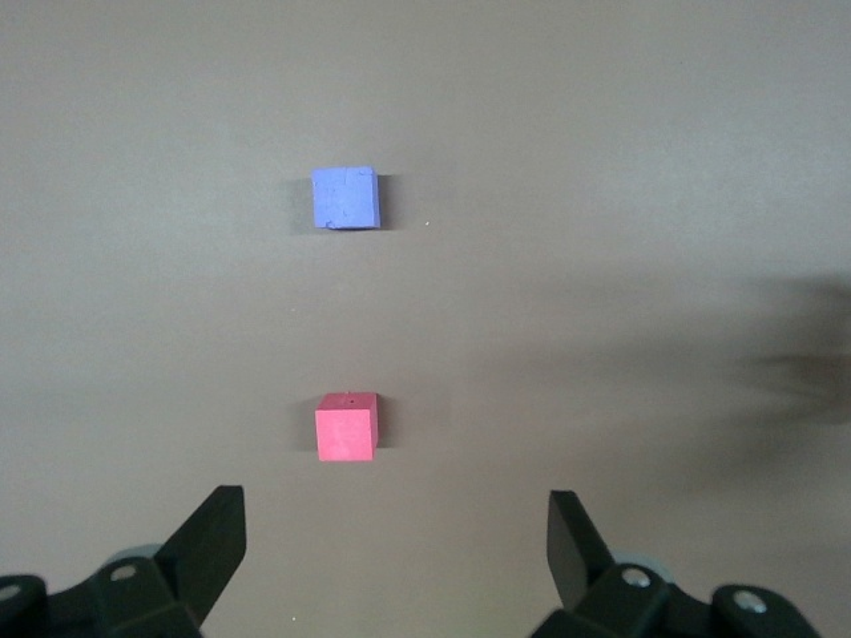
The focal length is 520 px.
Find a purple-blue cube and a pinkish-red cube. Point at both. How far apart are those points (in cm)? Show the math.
Purple-blue cube: pixel (343, 189), depth ≈ 52.0 cm
Pinkish-red cube: pixel (347, 415), depth ≈ 55.8 cm
Difference across the image ≈ 23.5 cm
Depth difference = 55.8 - 52.0 = 3.8 cm
Straight-line distance = sqrt(difference across the image^2 + depth difference^2) = sqrt(23.5^2 + 3.8^2) = 23.8 cm
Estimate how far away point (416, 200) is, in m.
0.576
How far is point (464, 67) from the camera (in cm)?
55.2
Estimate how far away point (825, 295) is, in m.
0.592
